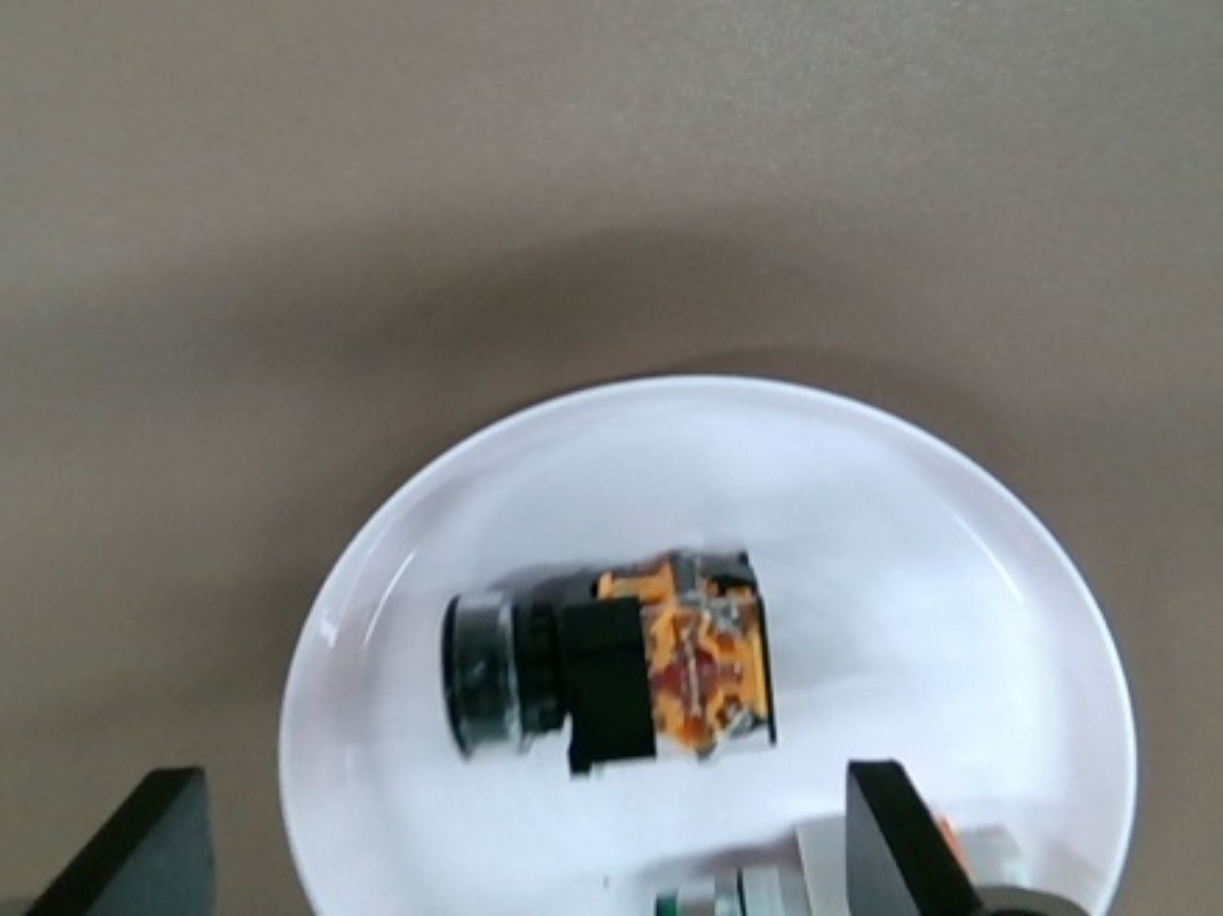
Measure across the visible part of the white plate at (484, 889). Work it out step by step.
True size ≈ 18.3 cm
Edges: (283, 716), (1129, 716)
Size in pixels = 1129 - 283 = 846 px
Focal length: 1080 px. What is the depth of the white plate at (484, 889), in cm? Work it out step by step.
Distance = focal length × true size / size in pixels = 1080 × 18.3 / 846 = 23.4 cm
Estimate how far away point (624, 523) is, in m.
0.238
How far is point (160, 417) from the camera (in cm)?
24.4
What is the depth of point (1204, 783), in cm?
24.6
